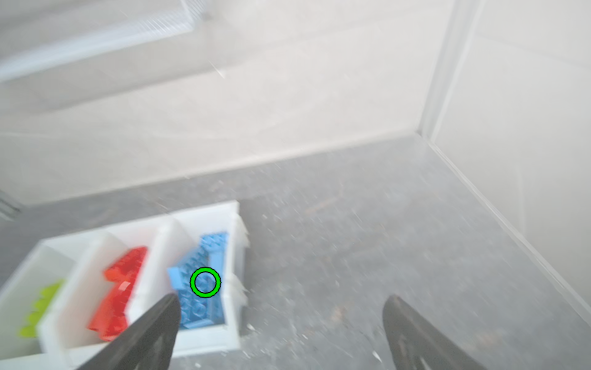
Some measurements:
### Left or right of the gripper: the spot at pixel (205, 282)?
left

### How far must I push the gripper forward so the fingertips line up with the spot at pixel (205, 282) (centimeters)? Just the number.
14.4

